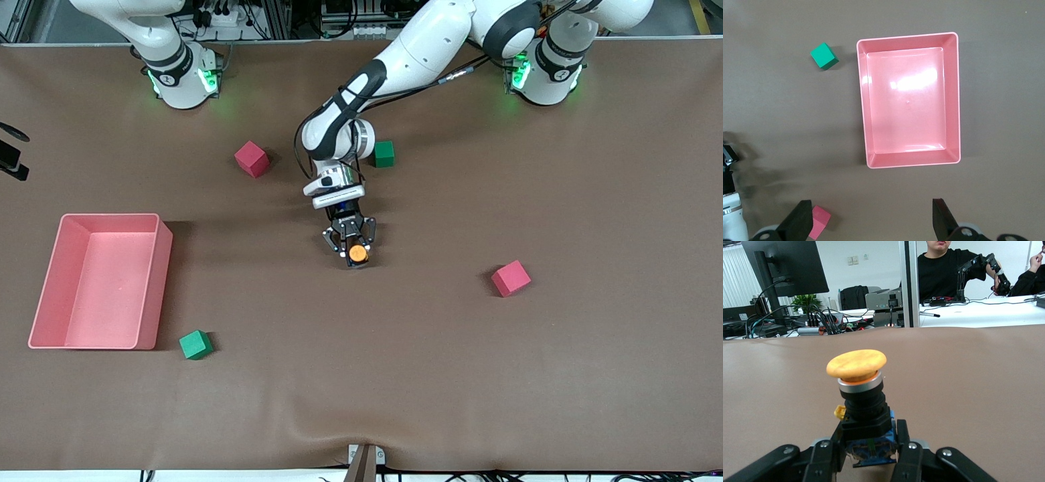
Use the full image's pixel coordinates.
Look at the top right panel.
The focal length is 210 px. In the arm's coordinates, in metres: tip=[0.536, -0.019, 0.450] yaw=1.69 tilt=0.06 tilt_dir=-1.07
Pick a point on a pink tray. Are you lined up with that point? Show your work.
Pink tray: pixel (908, 38)
Spot straight below the gripper: (889, 126)
Offset right in the picture ~ 0.053 m
Offset up in the picture ~ 0.227 m
Picture right, in the arm's axes = (cos(yaw), sin(yaw)) = (cos(1.69), sin(1.69)) = (-0.119, 0.993)
Picture up, in the arm's axes = (-sin(yaw), cos(yaw)) = (-0.993, -0.119)
Move = offset right * picture right + offset up * picture up = 0.053 * (-0.119, 0.993) + 0.227 * (-0.993, -0.119) = (-0.232, 0.026) m
Target = tip + move = (0.536, -0.019) + (-0.232, 0.026) = (0.304, 0.007) m
Length of the move = sqrt((-0.232)**2 + 0.026**2) = 0.233 m
Lined up (within 0.02 m)? 0.233 >= 0.02, so no
